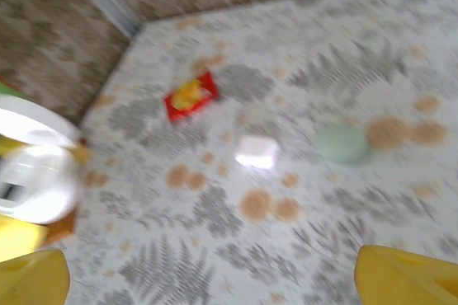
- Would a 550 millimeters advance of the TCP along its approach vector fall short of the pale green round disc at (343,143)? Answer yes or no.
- no
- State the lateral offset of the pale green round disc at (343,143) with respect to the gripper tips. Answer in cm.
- right 15.4 centimeters
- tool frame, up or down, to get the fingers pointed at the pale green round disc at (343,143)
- down
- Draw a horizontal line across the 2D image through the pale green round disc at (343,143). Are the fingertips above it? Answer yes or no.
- no
